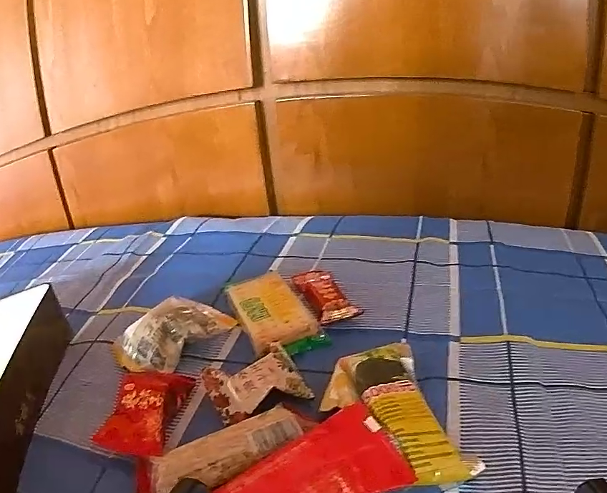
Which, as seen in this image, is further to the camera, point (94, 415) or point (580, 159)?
point (580, 159)

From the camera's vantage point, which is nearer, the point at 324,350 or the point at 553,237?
the point at 324,350

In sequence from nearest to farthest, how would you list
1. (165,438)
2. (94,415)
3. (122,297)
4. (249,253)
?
(165,438)
(94,415)
(122,297)
(249,253)

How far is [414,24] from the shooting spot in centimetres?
44.4

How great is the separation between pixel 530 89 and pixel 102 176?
59.5 cm

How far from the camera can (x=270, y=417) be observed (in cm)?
22.9

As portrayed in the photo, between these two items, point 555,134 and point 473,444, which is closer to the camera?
point 473,444

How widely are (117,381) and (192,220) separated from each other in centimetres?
30.6

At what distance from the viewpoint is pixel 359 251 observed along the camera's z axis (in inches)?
17.56

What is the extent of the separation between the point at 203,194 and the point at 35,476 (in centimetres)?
43.3

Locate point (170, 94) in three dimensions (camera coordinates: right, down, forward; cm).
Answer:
(-18.2, -20.8, 55.1)

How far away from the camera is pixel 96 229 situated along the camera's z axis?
63.8 centimetres

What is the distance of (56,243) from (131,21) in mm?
347

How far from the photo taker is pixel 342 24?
1.525 feet

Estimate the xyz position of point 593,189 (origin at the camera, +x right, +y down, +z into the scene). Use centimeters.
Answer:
(34.6, -8.9, 45.5)

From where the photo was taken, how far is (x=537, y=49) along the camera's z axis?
414 mm

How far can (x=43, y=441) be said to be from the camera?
0.257 m

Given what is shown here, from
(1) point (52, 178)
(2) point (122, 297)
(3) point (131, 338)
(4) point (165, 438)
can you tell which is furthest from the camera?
(1) point (52, 178)

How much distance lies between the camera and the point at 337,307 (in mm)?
344

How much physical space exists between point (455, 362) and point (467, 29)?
0.368 m

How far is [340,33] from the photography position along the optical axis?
0.470 meters

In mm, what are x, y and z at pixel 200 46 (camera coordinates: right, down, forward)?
(-139, -258, 514)

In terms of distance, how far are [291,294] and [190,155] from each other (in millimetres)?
316
